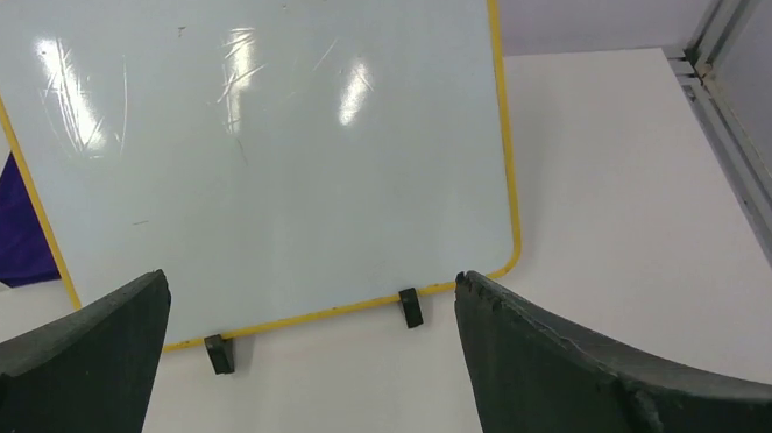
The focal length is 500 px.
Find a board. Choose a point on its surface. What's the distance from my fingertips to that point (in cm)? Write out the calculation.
Where the fingertips would meet: pixel (310, 280), depth ≈ 15.0 cm
Board: pixel (247, 91), depth ≈ 34.6 cm
Forward = object depth − fingertip depth = 34.6 − 15.0 = 19.6 cm
Right of the fingertips ≈ -4.5 cm
Down from the fingertips ≈ -10.8 cm
Distance = √(forward² + right² + down²) = √(19.6² + (-4.5)² + (-10.8)²) = 22.8 cm
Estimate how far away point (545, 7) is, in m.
0.566
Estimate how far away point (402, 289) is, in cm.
39.5
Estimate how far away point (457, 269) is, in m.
0.393
